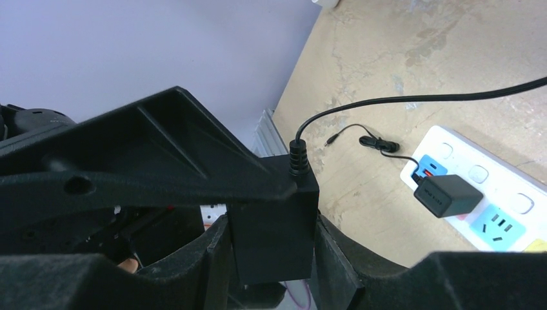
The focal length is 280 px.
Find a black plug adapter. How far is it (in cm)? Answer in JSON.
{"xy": [449, 196], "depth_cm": 25.0}
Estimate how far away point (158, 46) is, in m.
0.559
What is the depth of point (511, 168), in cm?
25.9
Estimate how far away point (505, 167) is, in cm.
25.9
